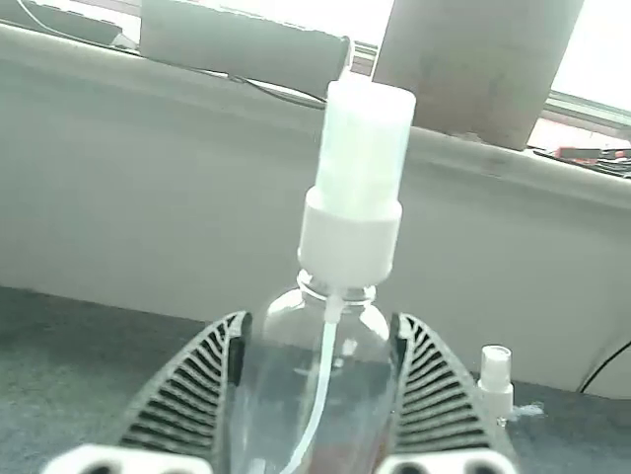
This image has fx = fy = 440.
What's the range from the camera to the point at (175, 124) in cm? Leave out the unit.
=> 45.2
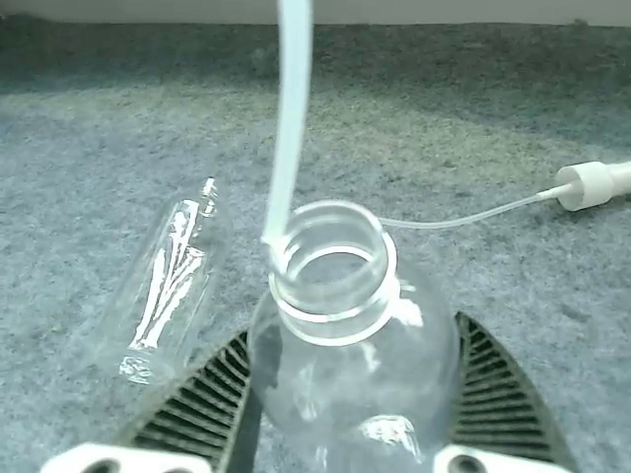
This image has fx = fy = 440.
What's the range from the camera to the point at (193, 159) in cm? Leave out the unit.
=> 31.9
